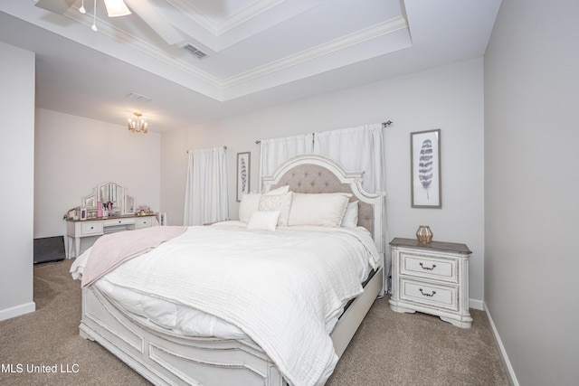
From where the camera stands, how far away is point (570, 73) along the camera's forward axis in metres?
0.94

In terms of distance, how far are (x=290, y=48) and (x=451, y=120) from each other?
6.19 ft

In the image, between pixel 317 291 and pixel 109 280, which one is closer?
pixel 317 291

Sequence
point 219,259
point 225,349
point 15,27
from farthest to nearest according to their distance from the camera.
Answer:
1. point 15,27
2. point 219,259
3. point 225,349

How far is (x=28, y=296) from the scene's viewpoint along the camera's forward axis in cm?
244

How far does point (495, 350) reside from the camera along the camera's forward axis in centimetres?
181

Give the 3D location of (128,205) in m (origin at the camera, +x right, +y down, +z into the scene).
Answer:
(-3.30, 0.26, 5.13)

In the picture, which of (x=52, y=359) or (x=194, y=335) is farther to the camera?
(x=52, y=359)

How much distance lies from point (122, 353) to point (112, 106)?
3.66 metres

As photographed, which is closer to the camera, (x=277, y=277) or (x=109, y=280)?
(x=277, y=277)

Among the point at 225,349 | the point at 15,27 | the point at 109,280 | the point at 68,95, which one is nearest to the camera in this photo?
the point at 225,349

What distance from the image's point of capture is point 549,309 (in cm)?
108

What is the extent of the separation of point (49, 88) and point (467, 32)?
15.4ft

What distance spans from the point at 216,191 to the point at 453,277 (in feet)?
11.9

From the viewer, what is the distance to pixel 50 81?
3016mm

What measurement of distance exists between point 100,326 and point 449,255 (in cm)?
281

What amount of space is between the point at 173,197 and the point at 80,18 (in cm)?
367

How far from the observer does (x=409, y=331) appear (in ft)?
6.79

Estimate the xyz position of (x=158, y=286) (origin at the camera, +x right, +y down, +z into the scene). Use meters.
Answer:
(-0.74, 0.53, 1.42)

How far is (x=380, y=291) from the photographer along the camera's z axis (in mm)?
2740

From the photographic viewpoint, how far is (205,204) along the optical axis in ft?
15.0

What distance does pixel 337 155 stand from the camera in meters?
3.23

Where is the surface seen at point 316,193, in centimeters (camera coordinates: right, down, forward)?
(34, 0, 322)
